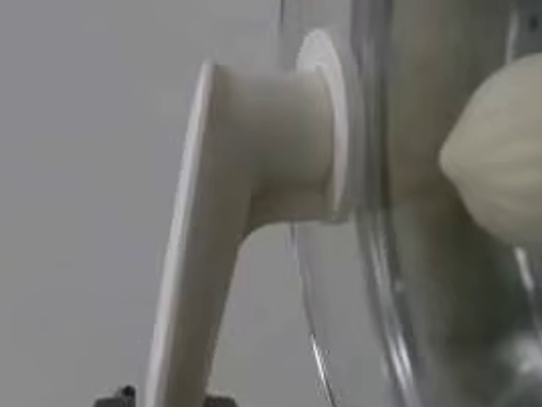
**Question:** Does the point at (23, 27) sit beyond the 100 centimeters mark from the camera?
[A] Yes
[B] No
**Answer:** [B] No

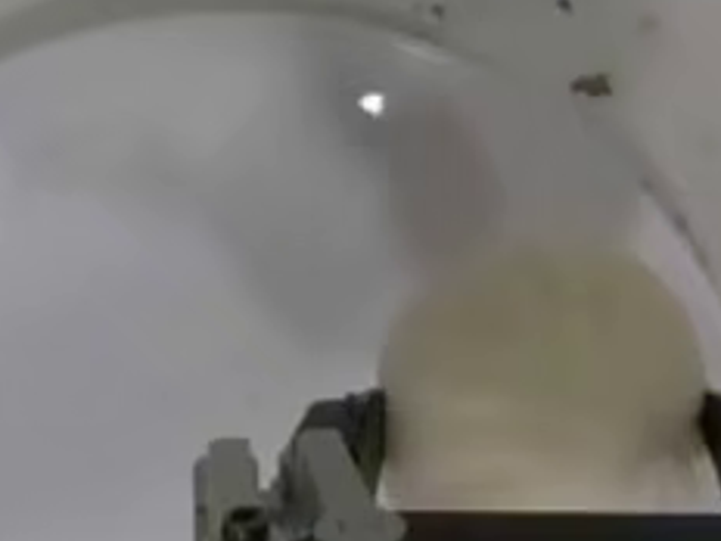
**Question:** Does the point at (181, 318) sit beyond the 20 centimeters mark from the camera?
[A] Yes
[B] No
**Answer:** [A] Yes

